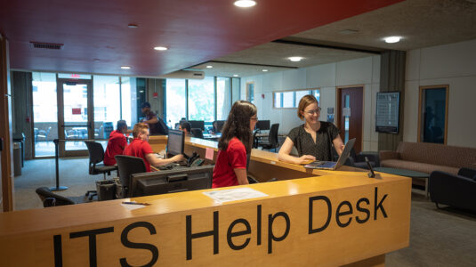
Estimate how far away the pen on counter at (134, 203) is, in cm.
153.2
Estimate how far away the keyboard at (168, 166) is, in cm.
401.2
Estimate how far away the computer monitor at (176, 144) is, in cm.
436.7
